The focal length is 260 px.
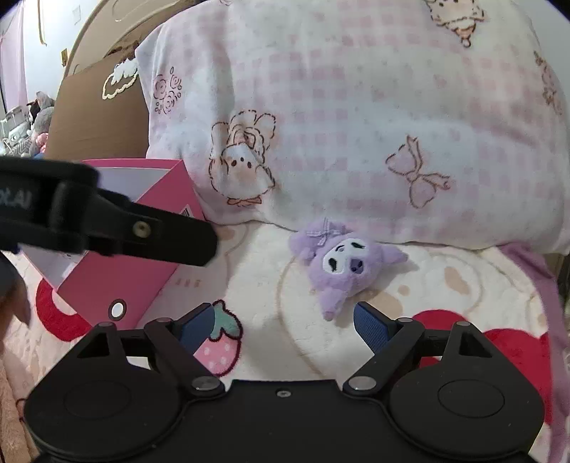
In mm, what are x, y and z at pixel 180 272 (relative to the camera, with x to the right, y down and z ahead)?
(-125, 31, 306)

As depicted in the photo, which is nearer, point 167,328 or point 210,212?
point 167,328

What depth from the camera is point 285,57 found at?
26.5cm

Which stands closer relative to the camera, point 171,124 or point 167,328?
point 167,328

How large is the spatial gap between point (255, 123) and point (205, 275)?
0.637 feet

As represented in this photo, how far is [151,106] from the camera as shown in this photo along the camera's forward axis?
13.88 inches

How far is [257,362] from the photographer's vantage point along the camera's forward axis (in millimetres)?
218

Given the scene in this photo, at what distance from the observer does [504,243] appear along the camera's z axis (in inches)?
9.21

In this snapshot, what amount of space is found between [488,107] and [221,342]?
372 mm

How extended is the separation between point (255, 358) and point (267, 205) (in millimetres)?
179

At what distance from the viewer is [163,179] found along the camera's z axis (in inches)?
10.24

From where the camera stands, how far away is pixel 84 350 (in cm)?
6.3

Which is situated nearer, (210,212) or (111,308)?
(111,308)

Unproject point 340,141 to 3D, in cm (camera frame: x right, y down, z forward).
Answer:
(6.3, -11.5, 27.0)

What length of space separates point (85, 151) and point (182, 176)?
1.481 ft

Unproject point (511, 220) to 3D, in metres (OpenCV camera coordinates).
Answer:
(0.255, -0.029, 0.215)

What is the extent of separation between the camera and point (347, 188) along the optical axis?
279 mm

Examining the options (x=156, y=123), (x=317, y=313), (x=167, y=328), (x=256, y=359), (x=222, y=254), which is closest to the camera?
(x=167, y=328)

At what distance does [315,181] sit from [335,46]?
169 mm

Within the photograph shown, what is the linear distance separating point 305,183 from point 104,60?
2.182 feet

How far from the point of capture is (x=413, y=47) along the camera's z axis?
0.676 feet

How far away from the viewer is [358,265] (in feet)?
0.795

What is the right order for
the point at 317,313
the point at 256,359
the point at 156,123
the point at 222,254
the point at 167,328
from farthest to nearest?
the point at 156,123
the point at 222,254
the point at 317,313
the point at 256,359
the point at 167,328
